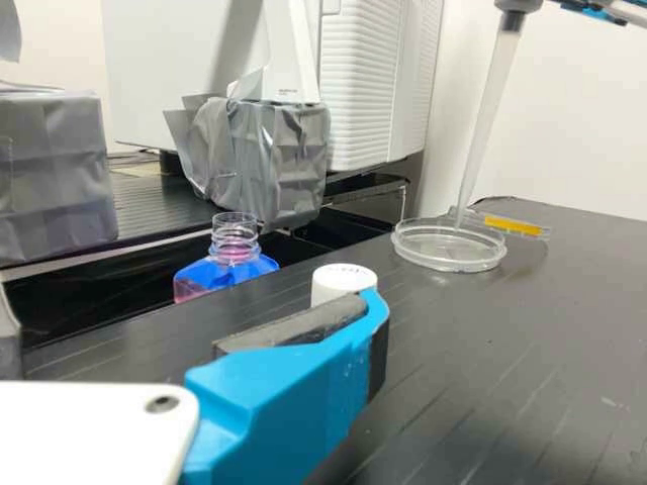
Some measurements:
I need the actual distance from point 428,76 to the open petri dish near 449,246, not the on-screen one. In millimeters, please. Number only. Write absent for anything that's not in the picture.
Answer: 400
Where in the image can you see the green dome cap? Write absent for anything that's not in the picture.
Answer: absent
